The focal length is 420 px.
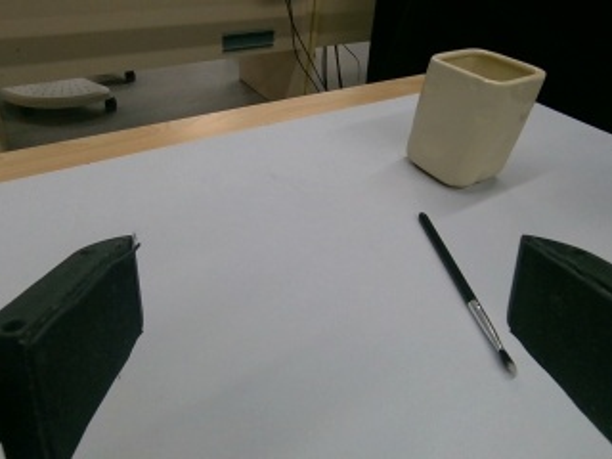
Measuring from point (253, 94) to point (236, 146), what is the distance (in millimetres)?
1707

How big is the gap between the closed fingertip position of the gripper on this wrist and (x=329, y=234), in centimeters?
23.0

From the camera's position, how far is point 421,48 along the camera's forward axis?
1.288 m

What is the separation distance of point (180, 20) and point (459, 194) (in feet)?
4.261

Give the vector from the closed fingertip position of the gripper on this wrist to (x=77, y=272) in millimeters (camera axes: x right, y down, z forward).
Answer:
(-44, 0, -41)

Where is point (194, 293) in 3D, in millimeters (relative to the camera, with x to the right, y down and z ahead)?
(-77, 44, 281)

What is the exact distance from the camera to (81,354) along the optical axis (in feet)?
0.221

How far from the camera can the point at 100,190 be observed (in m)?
0.358

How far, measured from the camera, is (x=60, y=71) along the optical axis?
122.6 centimetres

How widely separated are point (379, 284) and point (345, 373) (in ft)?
0.265

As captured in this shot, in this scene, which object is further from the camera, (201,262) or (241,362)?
(201,262)

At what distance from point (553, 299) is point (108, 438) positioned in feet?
0.688

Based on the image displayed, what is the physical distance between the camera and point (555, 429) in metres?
0.235

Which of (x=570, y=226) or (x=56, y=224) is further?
(x=570, y=226)

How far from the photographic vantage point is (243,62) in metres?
2.099

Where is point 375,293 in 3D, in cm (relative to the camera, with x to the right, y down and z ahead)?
(4.9, 4.6, 29.9)

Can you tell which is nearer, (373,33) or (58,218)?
(58,218)

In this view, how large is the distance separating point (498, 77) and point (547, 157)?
13.5cm

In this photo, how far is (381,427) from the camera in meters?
0.224

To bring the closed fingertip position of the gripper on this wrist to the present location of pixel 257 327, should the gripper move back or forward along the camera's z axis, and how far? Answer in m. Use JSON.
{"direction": "forward", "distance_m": 0.151}

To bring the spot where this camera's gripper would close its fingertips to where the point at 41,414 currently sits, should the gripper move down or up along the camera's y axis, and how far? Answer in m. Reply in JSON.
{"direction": "down", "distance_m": 0.019}

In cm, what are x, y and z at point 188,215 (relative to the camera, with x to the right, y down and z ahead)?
(-9.9, -1.2, 34.3)

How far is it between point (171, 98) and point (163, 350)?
189.7cm

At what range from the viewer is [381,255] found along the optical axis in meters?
0.330

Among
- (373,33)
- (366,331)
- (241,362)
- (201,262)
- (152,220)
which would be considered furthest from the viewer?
(373,33)

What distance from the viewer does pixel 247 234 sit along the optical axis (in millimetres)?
333

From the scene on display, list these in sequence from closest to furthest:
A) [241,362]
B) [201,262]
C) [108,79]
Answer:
[241,362], [201,262], [108,79]
